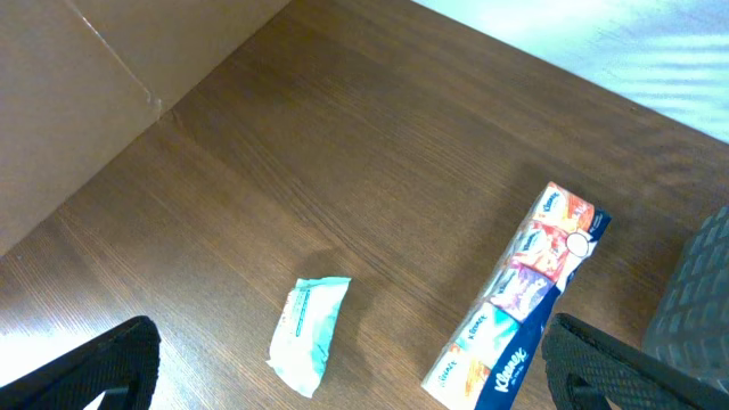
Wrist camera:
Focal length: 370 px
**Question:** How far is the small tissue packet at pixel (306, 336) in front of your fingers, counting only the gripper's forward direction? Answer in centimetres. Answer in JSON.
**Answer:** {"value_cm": 21.5}

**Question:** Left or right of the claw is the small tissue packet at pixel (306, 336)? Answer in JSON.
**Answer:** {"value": "left"}

